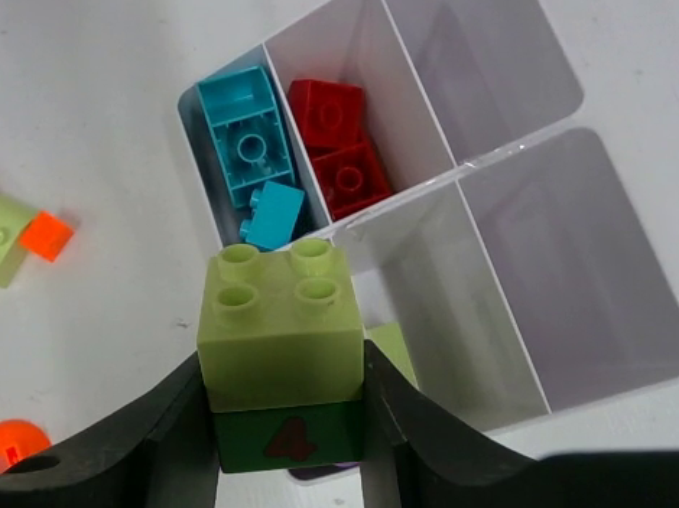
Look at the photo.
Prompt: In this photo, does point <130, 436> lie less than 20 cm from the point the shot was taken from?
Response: yep

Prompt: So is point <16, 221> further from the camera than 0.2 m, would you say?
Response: yep

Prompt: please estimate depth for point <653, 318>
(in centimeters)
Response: I'd say 20.5 cm.

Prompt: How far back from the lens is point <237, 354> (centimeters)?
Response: Looks like 10.7 cm.

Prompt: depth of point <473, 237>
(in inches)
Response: Approximately 8.7 in.

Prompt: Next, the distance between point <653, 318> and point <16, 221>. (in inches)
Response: Approximately 12.1 in.

